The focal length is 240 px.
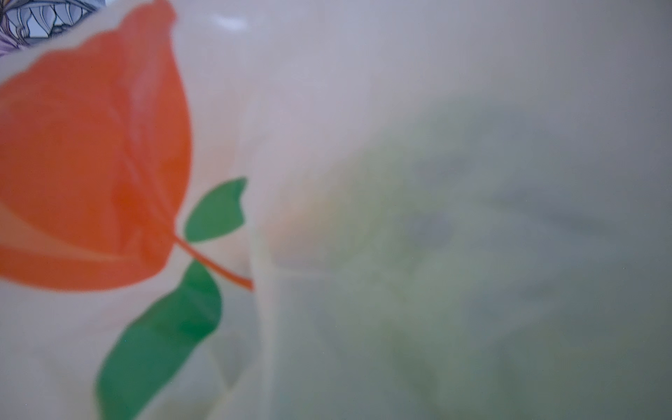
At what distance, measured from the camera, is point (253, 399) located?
7.3cm

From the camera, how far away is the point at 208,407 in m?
0.091

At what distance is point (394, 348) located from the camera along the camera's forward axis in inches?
2.87

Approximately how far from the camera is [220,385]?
0.304 feet

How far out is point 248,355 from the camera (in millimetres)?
93
